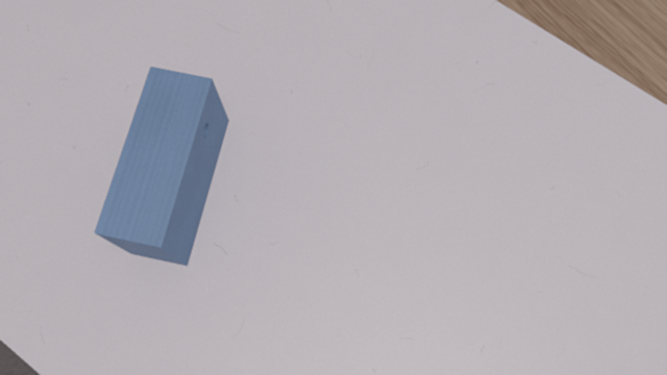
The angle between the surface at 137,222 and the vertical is 90°.
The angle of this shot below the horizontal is 73°.
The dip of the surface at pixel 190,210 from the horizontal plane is 90°.
